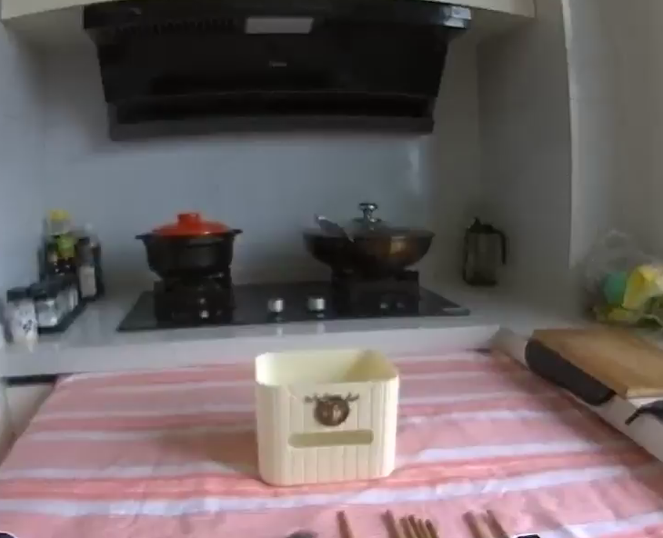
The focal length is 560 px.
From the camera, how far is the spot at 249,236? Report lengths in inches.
62.8 in
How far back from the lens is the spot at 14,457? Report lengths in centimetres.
63.6 cm
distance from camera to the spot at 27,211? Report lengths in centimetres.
124.8 cm
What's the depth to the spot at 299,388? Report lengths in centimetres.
59.4 cm
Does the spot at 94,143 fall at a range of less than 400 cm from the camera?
yes
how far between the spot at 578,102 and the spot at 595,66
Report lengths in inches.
4.5 in
